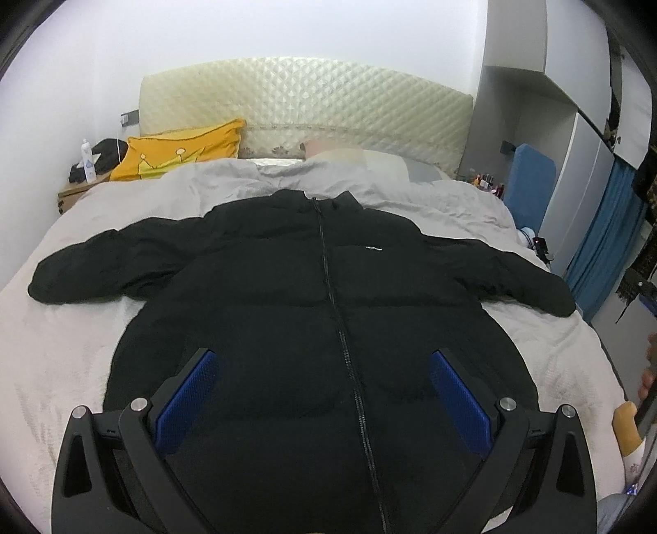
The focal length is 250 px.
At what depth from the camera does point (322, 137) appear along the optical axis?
42.22 inches

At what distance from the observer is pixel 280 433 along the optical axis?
20.0cm

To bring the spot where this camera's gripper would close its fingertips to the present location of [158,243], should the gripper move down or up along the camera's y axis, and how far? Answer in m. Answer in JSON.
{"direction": "up", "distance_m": 0.093}

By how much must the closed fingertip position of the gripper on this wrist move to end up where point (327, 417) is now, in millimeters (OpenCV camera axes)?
(4, 103, 88)

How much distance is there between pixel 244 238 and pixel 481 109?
1.460 metres

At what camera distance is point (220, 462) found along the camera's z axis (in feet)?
0.551

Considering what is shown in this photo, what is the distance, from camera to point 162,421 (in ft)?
0.197

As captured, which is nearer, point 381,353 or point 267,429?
point 267,429

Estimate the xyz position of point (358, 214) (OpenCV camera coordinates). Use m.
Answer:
(0.080, -0.143, 0.567)

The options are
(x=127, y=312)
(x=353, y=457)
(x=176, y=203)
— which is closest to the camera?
(x=353, y=457)

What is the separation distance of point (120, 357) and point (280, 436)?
0.715ft

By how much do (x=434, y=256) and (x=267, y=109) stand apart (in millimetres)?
1001

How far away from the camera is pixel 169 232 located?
394mm

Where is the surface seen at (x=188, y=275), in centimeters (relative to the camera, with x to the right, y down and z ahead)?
(-21.1, -0.2, 35.4)

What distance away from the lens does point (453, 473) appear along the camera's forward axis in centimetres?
16.8

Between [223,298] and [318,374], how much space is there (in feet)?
0.557

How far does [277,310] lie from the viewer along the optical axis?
331 millimetres

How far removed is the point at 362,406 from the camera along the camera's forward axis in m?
0.232

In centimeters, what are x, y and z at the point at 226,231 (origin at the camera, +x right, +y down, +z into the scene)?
(-18.5, -8.5, 45.0)

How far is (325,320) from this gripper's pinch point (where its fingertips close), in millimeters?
202

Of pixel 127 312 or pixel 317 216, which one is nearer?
pixel 127 312

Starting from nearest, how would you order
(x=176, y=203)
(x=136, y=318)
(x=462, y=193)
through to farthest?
(x=136, y=318) → (x=176, y=203) → (x=462, y=193)

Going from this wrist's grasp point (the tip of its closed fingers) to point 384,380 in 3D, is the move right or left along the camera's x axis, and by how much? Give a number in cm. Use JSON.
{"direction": "right", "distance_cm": 6.7}

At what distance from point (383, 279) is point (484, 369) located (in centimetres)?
22.1

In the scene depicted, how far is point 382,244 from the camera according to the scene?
0.508 metres

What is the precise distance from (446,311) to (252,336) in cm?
29.7
